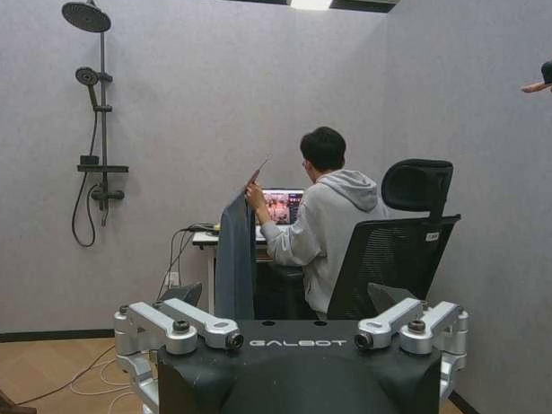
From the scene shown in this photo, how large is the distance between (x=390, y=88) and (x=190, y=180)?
4.718 feet

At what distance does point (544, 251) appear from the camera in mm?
1237

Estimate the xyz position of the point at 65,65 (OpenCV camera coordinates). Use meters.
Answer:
(-1.280, -0.865, 2.108)

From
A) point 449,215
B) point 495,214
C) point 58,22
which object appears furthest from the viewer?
point 58,22

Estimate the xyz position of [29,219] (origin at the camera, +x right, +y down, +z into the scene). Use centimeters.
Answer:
(-154.3, 7.9, 215.3)

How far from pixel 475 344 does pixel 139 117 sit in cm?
219.3

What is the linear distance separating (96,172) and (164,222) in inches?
20.48

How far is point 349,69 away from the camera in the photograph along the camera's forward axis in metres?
2.359

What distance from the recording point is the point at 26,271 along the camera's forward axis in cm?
217.7

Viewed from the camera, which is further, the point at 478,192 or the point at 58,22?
the point at 58,22

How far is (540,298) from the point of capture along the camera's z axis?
4.095ft

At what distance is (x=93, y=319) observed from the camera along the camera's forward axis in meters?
2.262

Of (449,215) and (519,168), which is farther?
(449,215)

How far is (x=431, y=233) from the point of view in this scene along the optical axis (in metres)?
1.093

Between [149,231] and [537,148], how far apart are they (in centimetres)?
205.2

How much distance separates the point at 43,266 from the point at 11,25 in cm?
146.2

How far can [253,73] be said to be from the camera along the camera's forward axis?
227.3 cm

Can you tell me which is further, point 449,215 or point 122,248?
point 122,248

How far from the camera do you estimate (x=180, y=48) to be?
7.205 ft

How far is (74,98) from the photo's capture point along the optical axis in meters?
2.131

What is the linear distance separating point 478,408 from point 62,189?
8.236ft

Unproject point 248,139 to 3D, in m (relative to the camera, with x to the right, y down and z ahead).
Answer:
(-0.181, -0.441, 2.307)

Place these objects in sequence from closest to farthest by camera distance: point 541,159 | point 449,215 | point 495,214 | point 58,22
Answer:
point 541,159
point 495,214
point 449,215
point 58,22
